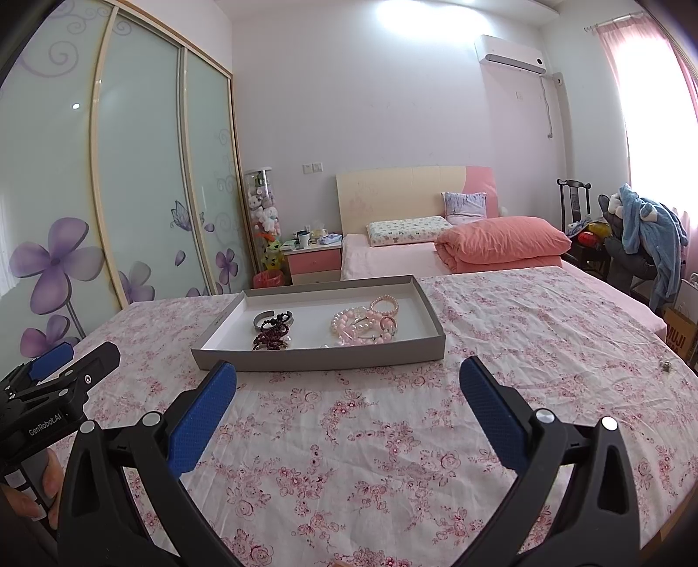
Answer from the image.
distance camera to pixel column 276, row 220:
88 inches.
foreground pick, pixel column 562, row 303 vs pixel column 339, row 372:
Pixel column 339, row 372.
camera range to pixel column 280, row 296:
19 inches.
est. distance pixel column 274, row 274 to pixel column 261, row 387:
79 inches.
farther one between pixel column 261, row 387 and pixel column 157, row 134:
Pixel column 157, row 134.
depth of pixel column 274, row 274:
87 inches.
